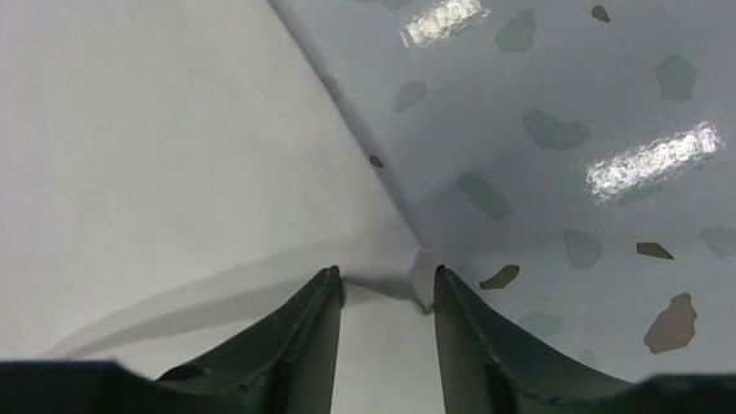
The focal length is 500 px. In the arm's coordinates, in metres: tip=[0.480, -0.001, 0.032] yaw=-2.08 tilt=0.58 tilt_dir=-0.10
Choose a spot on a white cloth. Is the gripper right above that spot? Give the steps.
White cloth: pixel (125, 97)
Going straight down, the gripper lands at: (398, 259)
Gap right in the image ≈ -0.093 m
Gap up in the image ≈ 0.049 m
Image right, in the arm's axes = (cos(yaw), sin(yaw)) = (cos(-2.08), sin(-2.08)) = (-0.487, -0.873)
Image up, in the arm's axes = (-sin(yaw), cos(yaw)) = (0.873, -0.487)
Move = gap right · image right + gap up · image up = -0.093 · (-0.487, -0.873) + 0.049 · (0.873, -0.487) = (0.088, 0.057) m
Goal = tip + move = (0.480, -0.001) + (0.088, 0.057) = (0.568, 0.056) m
Length of the move = √(0.088² + 0.057²) = 0.105 m
Lined up (within 0.02 m)? 0.105 ≥ 0.02, so no
